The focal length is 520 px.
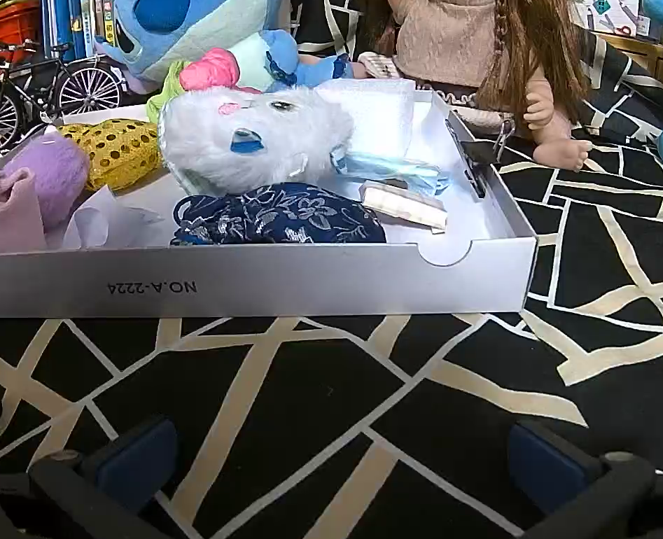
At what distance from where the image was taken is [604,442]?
0.481ft

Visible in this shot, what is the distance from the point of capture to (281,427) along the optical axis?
159mm

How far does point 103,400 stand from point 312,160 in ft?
0.44

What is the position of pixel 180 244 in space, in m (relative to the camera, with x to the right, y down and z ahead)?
(-0.055, -0.010, 0.187)

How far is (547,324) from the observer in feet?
0.65

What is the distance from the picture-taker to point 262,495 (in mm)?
138

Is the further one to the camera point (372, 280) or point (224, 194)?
point (224, 194)

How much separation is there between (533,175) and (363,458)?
0.807 ft

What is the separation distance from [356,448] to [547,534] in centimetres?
9.2

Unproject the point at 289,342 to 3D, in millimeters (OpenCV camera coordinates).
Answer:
(-16, 27, 191)

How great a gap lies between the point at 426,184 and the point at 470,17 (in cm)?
17.8

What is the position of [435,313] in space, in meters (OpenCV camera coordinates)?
(0.041, 0.017, 0.203)

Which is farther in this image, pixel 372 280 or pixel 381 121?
pixel 381 121

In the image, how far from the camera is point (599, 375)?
6.77 inches

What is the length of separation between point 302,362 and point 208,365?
0.03 meters

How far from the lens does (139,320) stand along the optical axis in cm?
20.5

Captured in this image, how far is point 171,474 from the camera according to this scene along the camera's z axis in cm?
14.3

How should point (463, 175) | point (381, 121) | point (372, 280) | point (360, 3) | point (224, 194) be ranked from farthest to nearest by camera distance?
point (360, 3) > point (381, 121) > point (463, 175) > point (224, 194) > point (372, 280)

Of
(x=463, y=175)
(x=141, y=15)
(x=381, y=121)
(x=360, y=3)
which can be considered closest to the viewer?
(x=463, y=175)

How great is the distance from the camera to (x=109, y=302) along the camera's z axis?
0.20 metres

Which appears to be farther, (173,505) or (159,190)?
(159,190)

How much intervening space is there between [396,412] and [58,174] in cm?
21.7

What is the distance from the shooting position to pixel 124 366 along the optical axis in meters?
0.18
